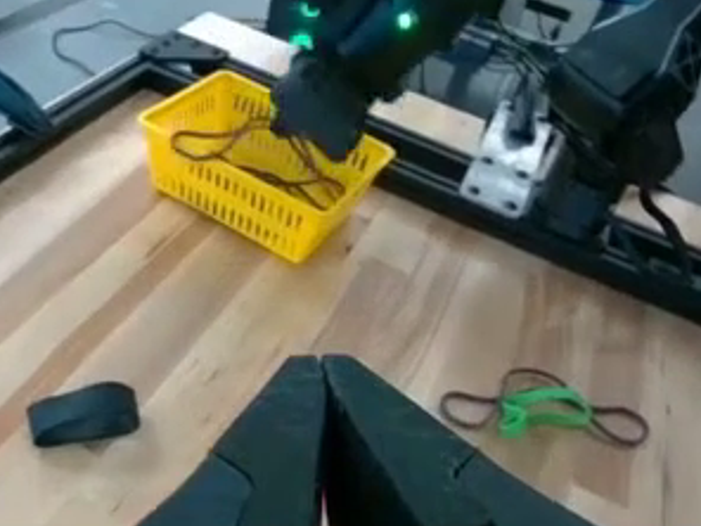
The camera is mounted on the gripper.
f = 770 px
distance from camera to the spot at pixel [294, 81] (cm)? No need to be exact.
41 centimeters.
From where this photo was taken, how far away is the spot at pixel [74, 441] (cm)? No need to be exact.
37 centimeters.
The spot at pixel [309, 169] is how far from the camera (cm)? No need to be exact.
59 centimeters.
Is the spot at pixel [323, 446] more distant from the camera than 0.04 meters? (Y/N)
Y.
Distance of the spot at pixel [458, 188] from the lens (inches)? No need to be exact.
25 inches.
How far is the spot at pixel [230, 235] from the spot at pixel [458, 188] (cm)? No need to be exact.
20 centimeters.
